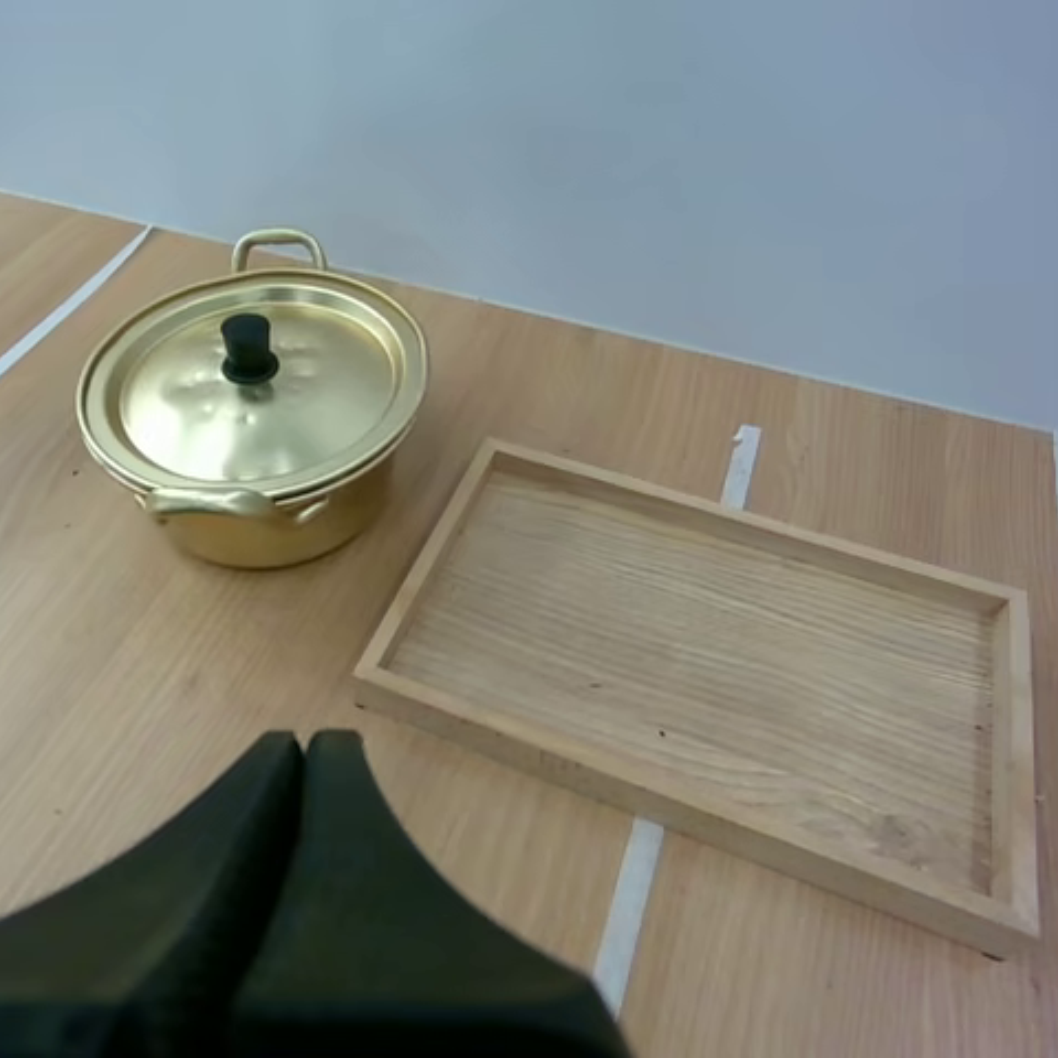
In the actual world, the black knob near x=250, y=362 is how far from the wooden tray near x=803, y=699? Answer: The distance is about 28.9 centimeters.
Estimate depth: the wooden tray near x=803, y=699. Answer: Close to 36.5 centimeters.
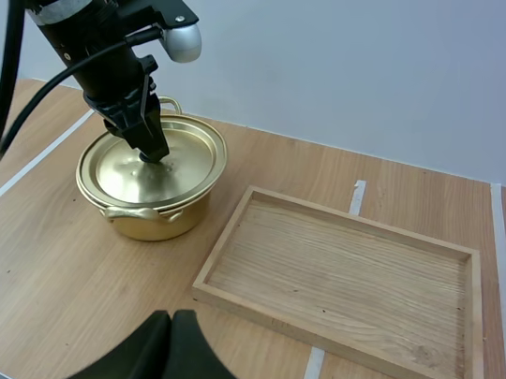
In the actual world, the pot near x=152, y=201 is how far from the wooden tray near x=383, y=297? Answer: The distance is about 25.4 centimeters.
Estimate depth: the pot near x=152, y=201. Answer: Close to 37.3 centimeters.
